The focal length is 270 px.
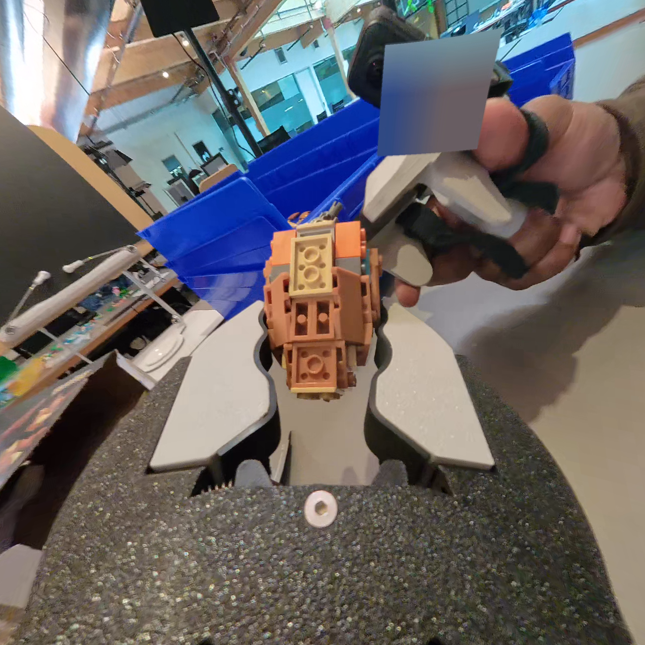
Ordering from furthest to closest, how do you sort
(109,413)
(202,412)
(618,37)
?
1. (618,37)
2. (109,413)
3. (202,412)

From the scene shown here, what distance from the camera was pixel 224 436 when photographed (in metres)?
0.07

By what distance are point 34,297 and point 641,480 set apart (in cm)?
62.9

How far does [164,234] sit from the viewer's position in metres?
0.33

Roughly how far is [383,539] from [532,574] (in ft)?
0.07

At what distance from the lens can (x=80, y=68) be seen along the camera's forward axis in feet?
10.39

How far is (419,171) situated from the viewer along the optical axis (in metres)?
0.11

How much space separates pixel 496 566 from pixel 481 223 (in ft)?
0.41

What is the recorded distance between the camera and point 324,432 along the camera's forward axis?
22.6 cm

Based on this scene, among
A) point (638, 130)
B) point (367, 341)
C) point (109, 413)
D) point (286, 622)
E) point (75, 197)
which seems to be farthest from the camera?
point (75, 197)

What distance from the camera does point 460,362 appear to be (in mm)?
88

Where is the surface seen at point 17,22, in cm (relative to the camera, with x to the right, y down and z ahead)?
(-257.0, -252.9, 232.3)

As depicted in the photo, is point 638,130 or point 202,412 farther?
point 638,130

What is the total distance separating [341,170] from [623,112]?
277 mm

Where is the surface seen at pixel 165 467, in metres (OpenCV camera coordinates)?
(-0.034, 0.032, 0.061)

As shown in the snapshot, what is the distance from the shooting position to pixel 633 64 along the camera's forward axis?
64.0cm

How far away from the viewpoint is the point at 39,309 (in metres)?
0.39

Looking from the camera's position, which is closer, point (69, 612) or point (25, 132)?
point (69, 612)

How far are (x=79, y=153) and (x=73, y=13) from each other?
13.418ft

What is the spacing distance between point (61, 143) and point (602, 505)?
73.7 centimetres

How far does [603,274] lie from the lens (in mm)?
214

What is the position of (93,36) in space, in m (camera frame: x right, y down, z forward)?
(-2.347, -2.932, 2.819)
